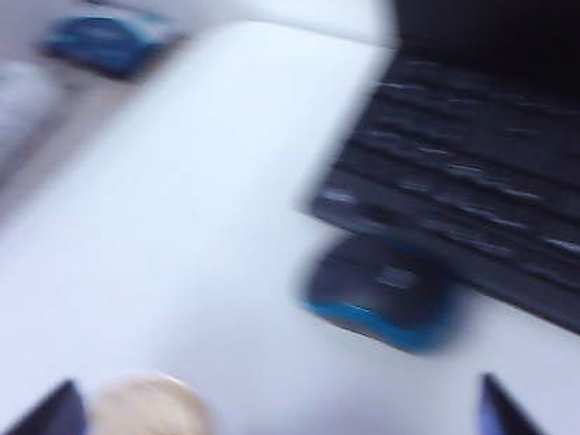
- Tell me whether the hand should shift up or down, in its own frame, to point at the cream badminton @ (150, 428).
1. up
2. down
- 2
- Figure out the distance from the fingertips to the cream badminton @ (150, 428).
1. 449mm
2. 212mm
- 2
